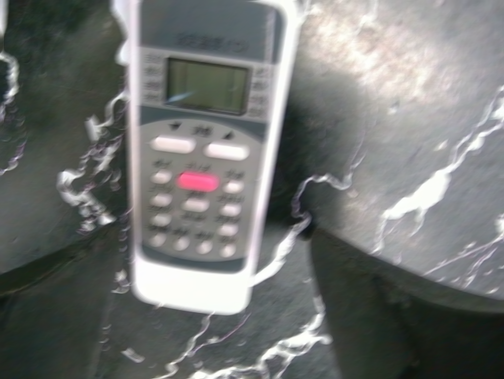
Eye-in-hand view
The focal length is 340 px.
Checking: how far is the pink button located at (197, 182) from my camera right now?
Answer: roughly 12.3 centimetres
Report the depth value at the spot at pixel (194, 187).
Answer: roughly 12.4 centimetres
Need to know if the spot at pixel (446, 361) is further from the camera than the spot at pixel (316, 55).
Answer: no
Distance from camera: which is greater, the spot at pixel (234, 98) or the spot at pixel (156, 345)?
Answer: the spot at pixel (156, 345)
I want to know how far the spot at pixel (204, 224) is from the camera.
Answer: roughly 13.1 centimetres
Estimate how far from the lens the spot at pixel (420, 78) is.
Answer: roughly 12.5 centimetres
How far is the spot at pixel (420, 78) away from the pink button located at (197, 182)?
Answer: roughly 8.6 centimetres
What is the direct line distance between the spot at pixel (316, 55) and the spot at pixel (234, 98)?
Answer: roughly 3.4 centimetres
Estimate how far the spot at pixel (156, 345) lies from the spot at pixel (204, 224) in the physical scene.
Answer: roughly 10.3 centimetres
